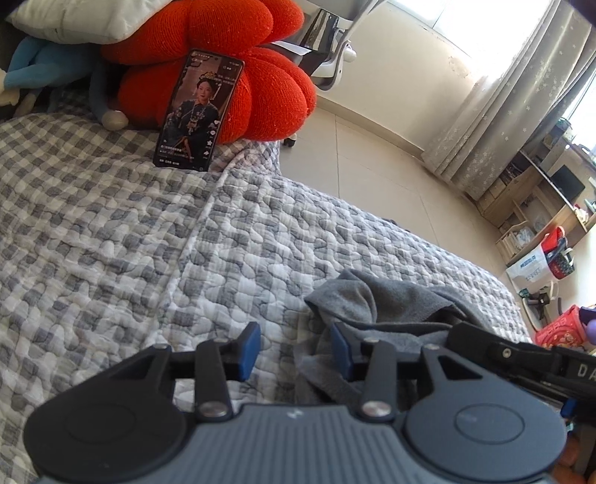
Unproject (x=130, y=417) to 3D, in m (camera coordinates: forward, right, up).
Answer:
(0.051, -0.039, -0.037)

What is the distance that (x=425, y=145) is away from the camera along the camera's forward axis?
6.696 feet

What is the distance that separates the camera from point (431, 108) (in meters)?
1.796

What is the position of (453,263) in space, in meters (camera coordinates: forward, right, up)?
(0.424, 0.272, -0.002)

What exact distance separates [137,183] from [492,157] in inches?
96.58

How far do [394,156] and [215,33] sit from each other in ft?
6.156

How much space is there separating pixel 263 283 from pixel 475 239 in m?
1.897

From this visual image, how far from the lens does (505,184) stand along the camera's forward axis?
5.939 ft

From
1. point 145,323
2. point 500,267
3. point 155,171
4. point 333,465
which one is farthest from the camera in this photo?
point 500,267

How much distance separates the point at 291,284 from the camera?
27.4 cm

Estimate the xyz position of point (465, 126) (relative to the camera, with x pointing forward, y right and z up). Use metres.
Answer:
(1.616, 1.278, 1.017)

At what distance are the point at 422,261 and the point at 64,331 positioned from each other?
1.445ft

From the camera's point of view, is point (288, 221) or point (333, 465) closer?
point (333, 465)

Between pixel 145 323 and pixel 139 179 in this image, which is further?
pixel 139 179

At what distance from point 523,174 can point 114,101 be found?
103.21 inches

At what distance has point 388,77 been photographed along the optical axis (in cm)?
168.6

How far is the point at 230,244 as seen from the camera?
10.68 inches

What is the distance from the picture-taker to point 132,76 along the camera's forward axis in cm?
30.5

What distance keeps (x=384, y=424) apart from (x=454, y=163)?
7.698 feet

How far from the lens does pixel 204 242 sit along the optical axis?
26.0cm

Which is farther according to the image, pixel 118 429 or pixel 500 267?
pixel 500 267

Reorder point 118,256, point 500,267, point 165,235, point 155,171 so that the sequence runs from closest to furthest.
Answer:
1. point 118,256
2. point 165,235
3. point 155,171
4. point 500,267

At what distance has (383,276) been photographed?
332 millimetres
